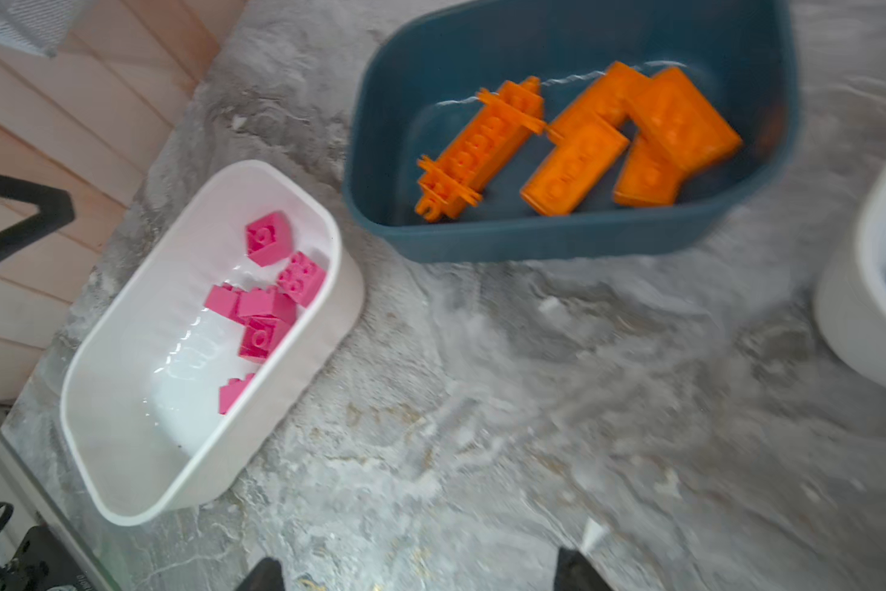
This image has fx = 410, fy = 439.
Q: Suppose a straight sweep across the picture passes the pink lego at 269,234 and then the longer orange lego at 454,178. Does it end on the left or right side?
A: right
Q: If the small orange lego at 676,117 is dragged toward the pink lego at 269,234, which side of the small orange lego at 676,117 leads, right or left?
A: left
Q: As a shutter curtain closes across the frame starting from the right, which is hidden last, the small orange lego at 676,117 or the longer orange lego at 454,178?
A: the longer orange lego
